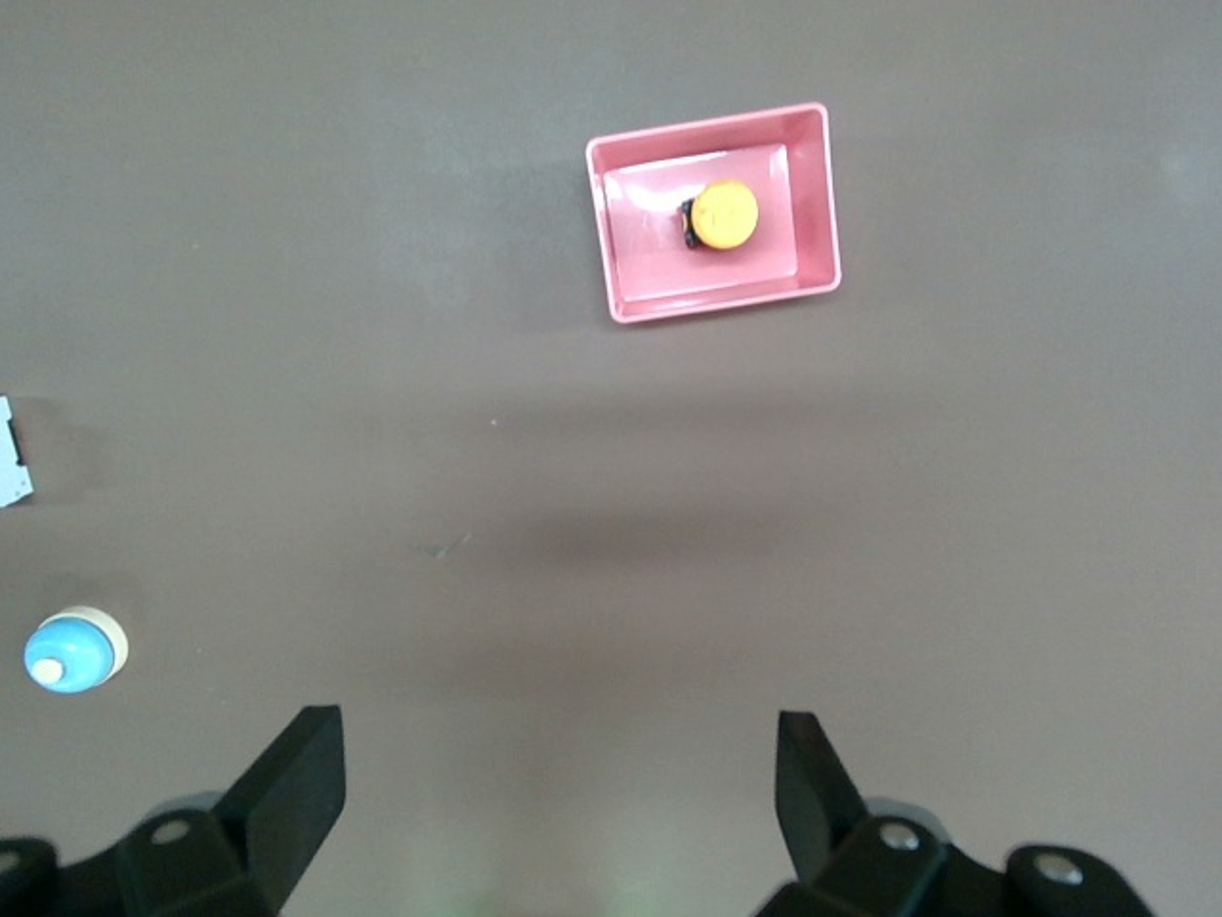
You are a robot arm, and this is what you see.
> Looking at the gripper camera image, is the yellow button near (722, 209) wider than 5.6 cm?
nope
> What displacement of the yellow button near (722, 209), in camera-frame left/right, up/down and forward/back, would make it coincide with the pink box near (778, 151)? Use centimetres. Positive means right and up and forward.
(4.7, 6.1, 6.4)
